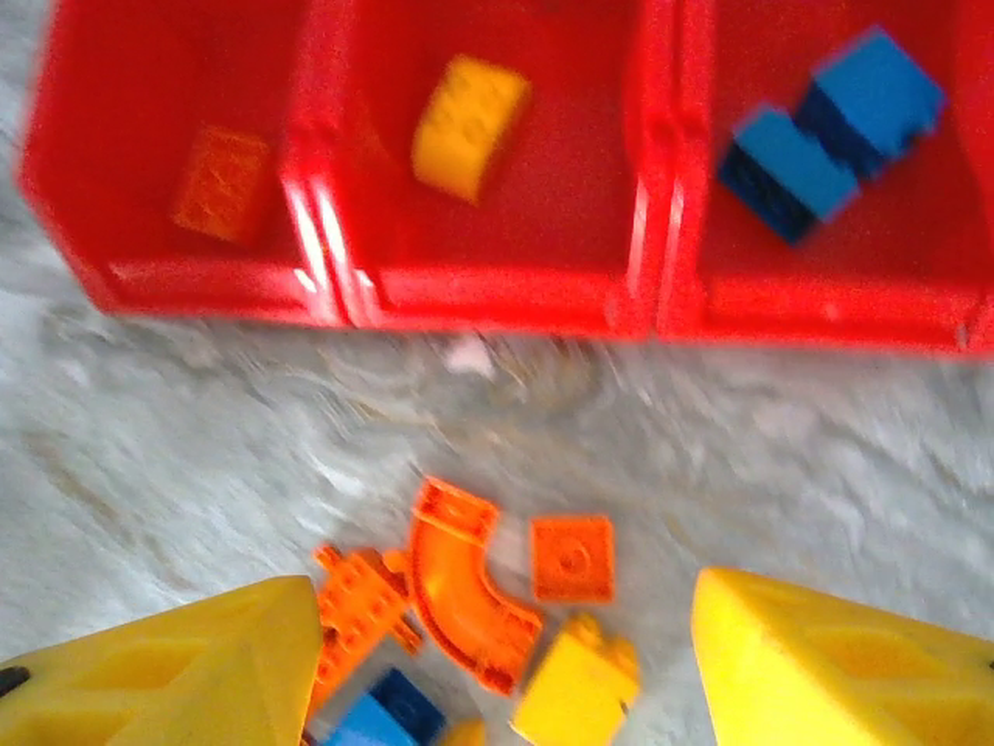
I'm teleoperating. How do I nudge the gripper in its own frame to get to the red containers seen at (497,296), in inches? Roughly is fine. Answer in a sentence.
You'd move 0 in to the left, 0 in up and 6 in forward.
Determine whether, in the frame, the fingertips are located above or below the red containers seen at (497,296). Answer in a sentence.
The fingertips appear below the red containers seen at (497,296) in the frame.
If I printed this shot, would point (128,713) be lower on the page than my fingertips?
Yes.
